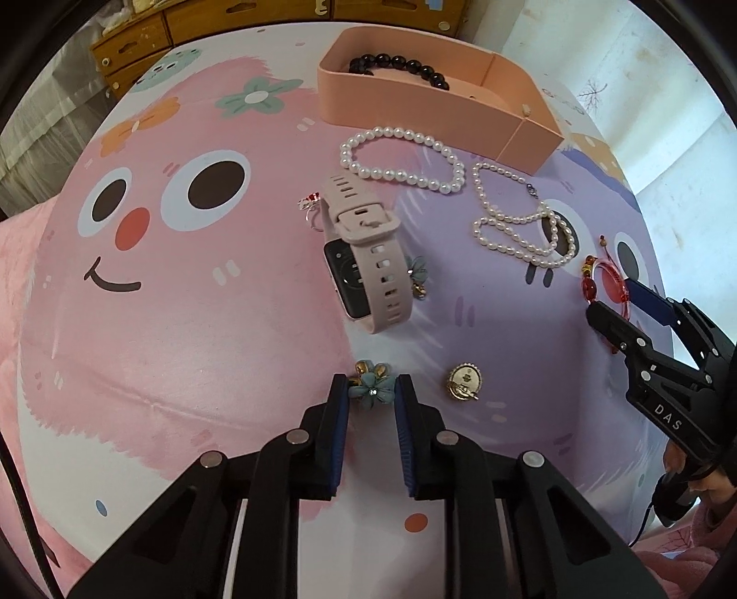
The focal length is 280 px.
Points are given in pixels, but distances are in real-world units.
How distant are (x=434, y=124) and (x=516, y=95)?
12.9cm

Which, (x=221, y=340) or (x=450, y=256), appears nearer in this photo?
(x=221, y=340)

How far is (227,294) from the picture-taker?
137 mm

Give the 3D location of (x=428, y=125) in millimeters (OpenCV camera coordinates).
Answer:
(42, -130, 162)

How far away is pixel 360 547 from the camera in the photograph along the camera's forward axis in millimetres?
112

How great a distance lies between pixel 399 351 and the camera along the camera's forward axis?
0.139 metres

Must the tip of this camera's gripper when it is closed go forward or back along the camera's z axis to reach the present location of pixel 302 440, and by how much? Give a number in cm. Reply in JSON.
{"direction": "back", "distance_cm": 5.9}

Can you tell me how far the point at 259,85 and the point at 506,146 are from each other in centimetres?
22.0

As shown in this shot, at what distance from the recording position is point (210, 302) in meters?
0.135

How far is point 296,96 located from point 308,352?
20.7cm

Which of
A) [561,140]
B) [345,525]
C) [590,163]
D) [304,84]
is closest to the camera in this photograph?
[345,525]

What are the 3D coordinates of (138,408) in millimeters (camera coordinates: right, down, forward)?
(-130, 55, 116)

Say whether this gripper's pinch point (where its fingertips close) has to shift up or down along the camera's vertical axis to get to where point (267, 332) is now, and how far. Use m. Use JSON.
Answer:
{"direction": "up", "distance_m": 0.025}

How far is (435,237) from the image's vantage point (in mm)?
156

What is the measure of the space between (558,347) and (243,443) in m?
0.188

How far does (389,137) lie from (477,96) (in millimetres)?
131

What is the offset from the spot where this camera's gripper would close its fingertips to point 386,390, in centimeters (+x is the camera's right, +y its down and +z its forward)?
(0.9, 0.2, 0.0)

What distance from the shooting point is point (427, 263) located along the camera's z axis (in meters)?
0.152

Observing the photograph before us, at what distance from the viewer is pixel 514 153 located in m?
0.166

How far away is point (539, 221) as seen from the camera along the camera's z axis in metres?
0.171

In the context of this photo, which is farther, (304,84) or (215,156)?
(304,84)

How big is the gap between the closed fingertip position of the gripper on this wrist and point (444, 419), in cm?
4.3

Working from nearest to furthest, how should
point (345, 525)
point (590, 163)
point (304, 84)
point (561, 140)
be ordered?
point (345, 525), point (561, 140), point (304, 84), point (590, 163)

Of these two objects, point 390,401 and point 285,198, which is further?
point 285,198

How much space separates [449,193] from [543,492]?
0.553ft

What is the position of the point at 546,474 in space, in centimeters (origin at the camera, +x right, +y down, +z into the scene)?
(4.5, 4.1, 5.3)

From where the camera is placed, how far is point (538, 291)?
0.511 feet
